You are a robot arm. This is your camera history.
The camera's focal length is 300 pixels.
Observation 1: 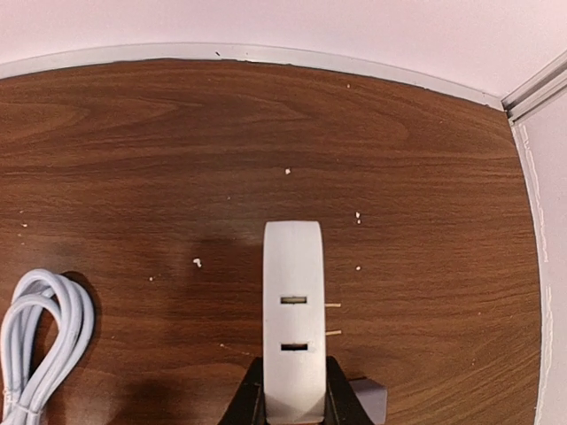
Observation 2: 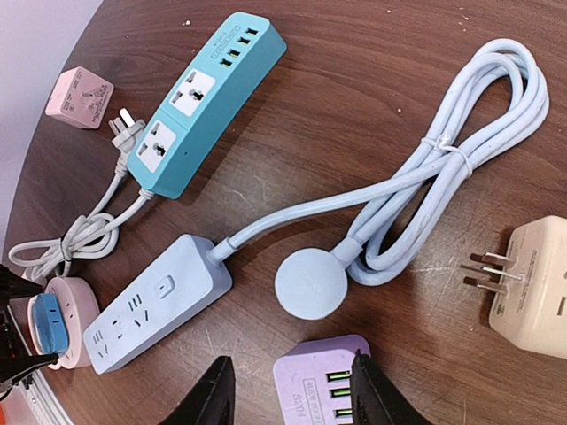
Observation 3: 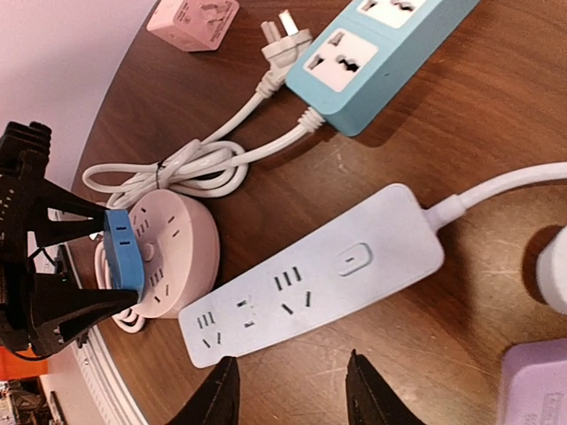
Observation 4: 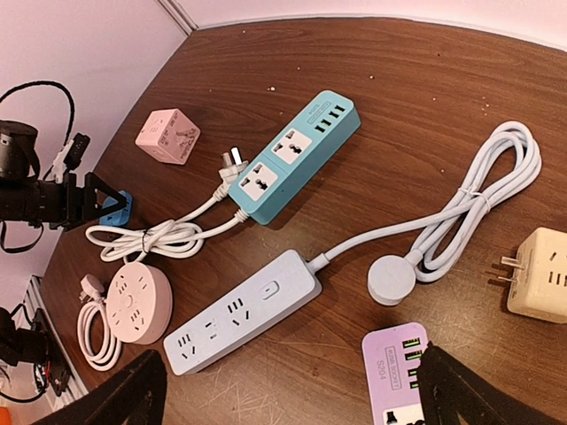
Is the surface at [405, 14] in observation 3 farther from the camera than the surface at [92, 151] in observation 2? No
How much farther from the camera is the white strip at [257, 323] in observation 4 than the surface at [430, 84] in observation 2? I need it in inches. 3.0 inches
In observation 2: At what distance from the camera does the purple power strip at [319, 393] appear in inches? Roughly 5.4 inches
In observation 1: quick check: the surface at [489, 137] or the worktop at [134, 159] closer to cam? The worktop at [134, 159]
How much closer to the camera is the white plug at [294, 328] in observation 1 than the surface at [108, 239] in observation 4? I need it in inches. 13.7 inches
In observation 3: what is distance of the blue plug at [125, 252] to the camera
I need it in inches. Roughly 6.9 inches
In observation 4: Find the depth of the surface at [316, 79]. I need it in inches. Roughly 14.6 inches
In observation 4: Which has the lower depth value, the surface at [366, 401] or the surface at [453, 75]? The surface at [366, 401]
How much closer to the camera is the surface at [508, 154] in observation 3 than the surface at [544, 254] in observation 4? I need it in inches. 1.0 inches
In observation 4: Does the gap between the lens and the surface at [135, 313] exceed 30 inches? No
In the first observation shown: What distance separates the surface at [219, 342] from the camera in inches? Roughly 6.7 inches
